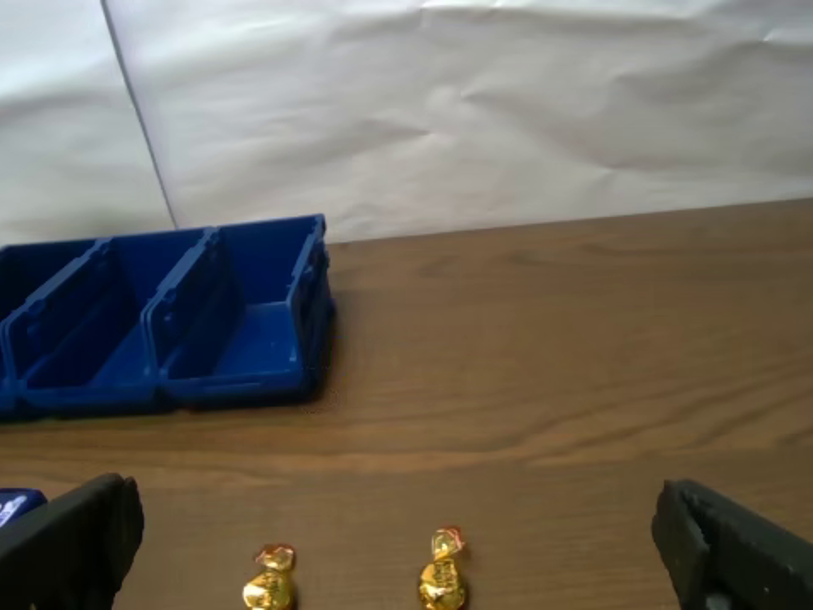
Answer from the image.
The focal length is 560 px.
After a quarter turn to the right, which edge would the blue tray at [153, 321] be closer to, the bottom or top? top
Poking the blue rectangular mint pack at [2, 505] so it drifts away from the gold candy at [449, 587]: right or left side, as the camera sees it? right
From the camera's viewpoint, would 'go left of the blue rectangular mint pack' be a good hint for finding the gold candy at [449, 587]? no
